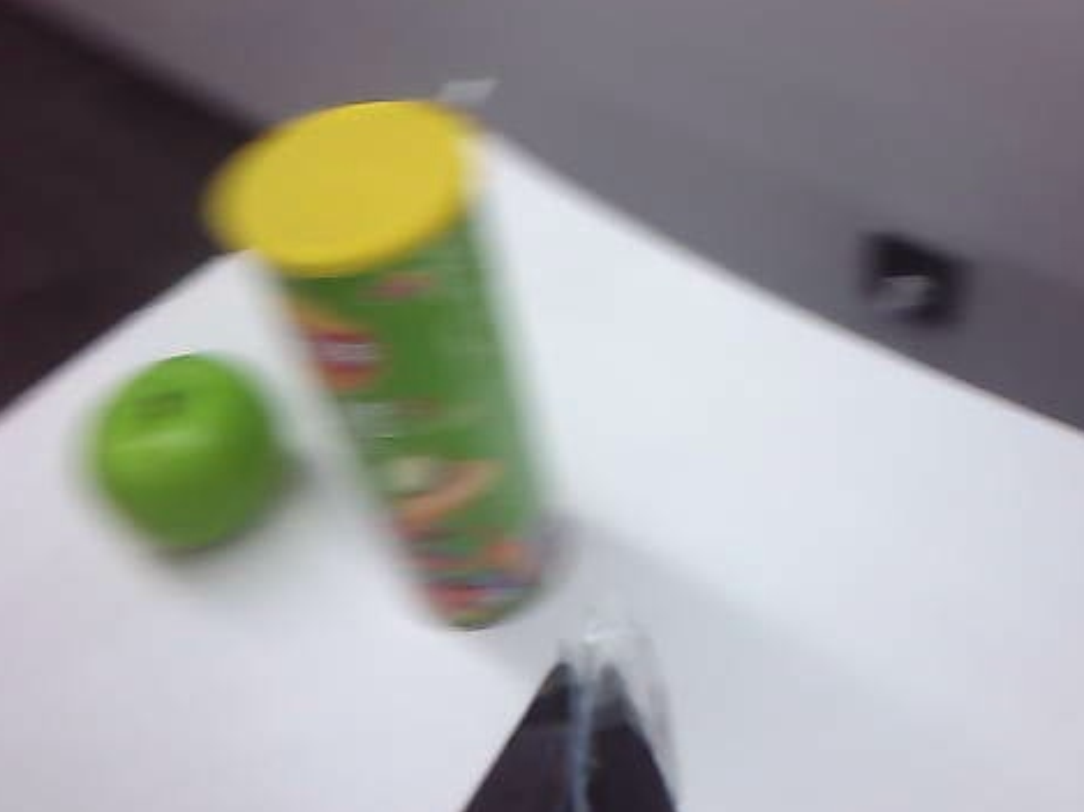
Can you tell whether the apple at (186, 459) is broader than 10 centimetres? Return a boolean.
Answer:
False
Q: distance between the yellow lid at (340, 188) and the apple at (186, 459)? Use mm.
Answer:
About 182 millimetres
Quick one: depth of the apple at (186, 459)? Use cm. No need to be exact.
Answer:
About 42 centimetres
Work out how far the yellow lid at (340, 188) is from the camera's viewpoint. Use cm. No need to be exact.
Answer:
About 30 centimetres
